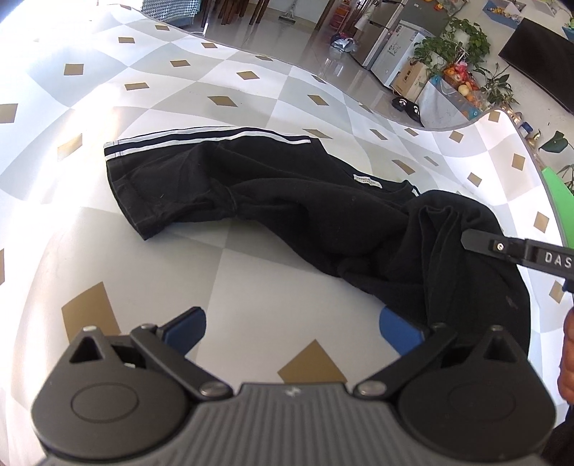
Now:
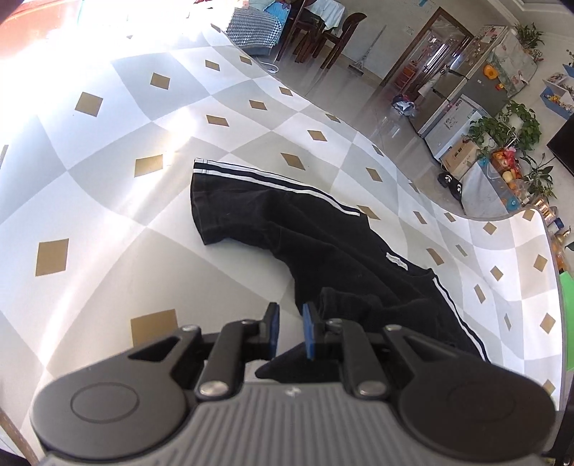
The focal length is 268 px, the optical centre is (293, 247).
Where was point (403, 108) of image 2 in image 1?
[342, 45]
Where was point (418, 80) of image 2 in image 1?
[353, 17]
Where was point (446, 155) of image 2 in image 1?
[396, 80]
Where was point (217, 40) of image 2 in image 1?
[130, 17]
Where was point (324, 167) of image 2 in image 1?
[259, 101]
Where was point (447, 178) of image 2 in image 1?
[402, 102]
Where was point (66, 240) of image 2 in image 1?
[2, 250]
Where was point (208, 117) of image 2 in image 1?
[127, 85]
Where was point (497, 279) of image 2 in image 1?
[476, 185]
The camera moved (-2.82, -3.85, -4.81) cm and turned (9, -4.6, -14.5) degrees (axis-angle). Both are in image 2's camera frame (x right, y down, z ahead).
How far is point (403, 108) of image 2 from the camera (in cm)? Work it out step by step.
Same point in image 1: (342, 45)
Lens distortion: too large to triangulate
Depth by eye ≈ 302.9 cm
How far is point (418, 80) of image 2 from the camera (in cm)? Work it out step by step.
Same point in image 1: (353, 17)
Lens distortion: too large to triangulate
Depth by eye ≈ 327.2 cm
